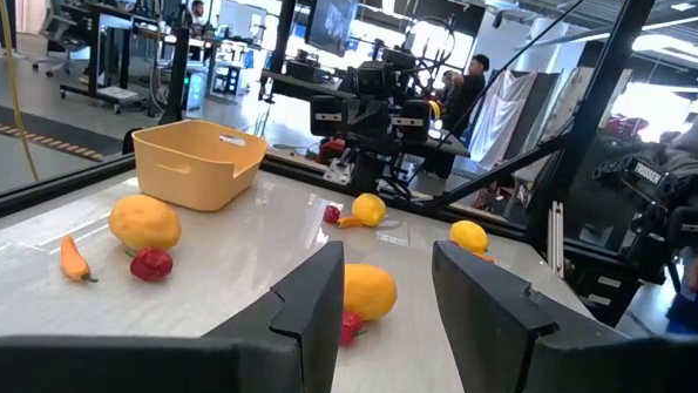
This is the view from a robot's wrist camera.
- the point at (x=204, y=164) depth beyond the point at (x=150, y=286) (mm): 132
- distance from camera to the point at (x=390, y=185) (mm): 832
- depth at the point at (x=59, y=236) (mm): 392
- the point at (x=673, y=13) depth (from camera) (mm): 3846
